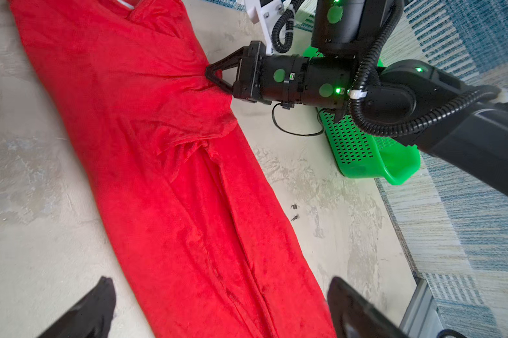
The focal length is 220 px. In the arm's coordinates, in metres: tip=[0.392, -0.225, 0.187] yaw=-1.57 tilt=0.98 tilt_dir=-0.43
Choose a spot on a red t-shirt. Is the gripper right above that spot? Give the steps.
Red t-shirt: at (174, 193)
Going straight down, the gripper lands at: (135, 272)
Offset right in the picture ~ 0.033 m
Offset up in the picture ~ 0.081 m
Picture right, in the arm's axes = (cos(yaw), sin(yaw)) = (cos(-1.57), sin(-1.57)) = (0.001, -1.000)
Picture up, in the arm's axes = (-sin(yaw), cos(yaw)) = (1.000, 0.001)
Move = offset right * picture right + offset up * picture up = 0.033 * (0.001, -1.000) + 0.081 * (1.000, 0.001) = (0.081, -0.033) m
Goal = tip + move = (0.392, -0.225) + (0.081, -0.033) = (0.473, -0.258) m
Distance to move = sqrt(0.081**2 + (-0.033)**2) = 0.087 m
Lined up (within 0.02 m)? 0.087 >= 0.02, so no
